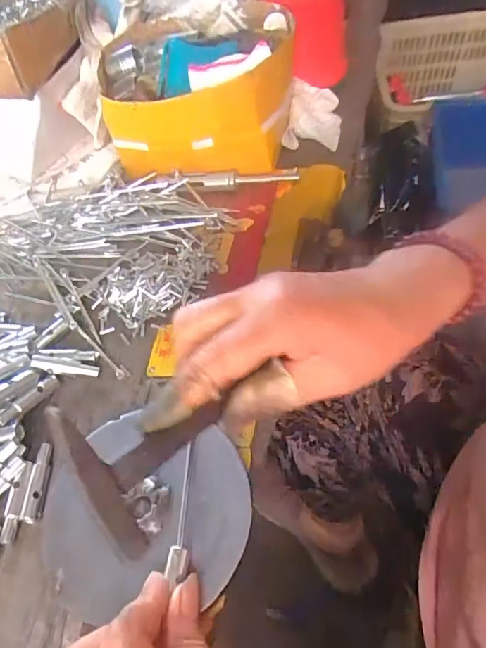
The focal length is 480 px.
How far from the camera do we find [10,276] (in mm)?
432

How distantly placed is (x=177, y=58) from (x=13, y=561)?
42.1 cm

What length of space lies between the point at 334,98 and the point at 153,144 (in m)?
0.183

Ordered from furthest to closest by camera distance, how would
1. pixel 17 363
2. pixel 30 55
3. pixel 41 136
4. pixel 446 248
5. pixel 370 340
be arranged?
pixel 41 136 → pixel 30 55 → pixel 17 363 → pixel 446 248 → pixel 370 340

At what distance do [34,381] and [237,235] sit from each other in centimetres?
20.3

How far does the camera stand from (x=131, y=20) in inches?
18.69

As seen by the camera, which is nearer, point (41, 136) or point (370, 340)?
point (370, 340)

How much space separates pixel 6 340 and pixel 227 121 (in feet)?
0.844

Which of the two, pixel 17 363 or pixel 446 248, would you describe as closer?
pixel 446 248

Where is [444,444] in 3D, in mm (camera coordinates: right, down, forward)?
(195, 117, 478)

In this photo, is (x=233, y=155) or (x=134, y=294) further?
(x=233, y=155)

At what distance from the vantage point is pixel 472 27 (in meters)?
1.155

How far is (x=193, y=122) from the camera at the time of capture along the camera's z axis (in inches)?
15.90

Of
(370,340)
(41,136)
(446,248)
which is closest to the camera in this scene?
(370,340)

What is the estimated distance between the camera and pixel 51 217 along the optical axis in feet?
1.498

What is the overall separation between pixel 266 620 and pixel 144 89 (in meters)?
0.759

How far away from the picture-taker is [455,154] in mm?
937

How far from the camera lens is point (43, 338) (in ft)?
1.239

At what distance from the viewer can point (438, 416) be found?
1.561ft

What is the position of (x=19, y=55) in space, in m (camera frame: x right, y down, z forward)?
(-0.201, -0.241, 0.417)

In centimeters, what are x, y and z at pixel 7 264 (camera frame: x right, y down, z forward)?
(-22.4, -5.7, 44.0)

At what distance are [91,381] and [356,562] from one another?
53.7 centimetres

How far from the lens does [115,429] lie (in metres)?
0.322
